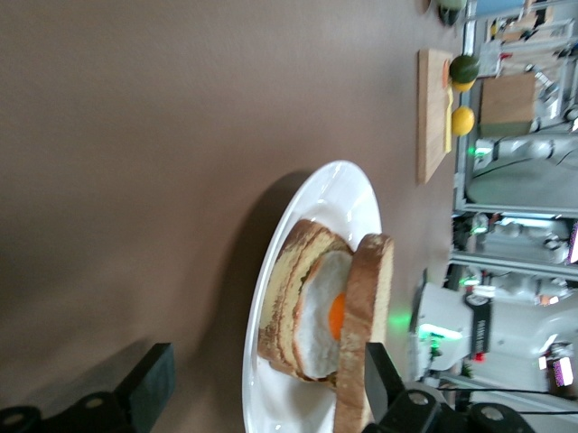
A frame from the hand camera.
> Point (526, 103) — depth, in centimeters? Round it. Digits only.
244
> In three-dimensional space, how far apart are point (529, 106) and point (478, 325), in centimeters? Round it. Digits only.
236
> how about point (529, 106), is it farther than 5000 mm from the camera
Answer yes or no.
No
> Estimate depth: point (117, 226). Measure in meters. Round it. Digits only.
0.13
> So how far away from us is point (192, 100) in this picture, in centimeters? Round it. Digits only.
16
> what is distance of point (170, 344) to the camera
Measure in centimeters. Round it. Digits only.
15
